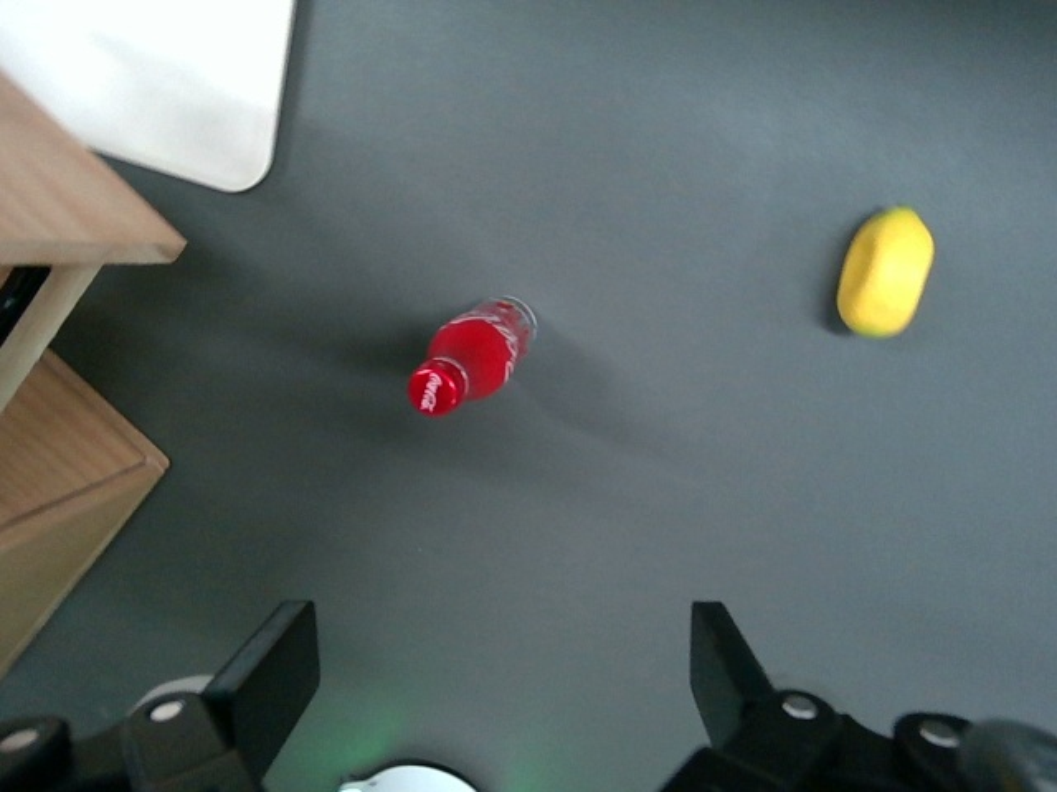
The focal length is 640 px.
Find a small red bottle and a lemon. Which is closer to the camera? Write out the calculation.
Small red bottle: pixel (474, 353), depth ~ 36.9 cm
Lemon: pixel (894, 248), depth ~ 40.9 cm
Depths: 36.9 < 40.9
Answer: small red bottle
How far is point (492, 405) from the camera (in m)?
0.527
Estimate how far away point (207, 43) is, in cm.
47.9
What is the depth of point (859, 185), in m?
0.443
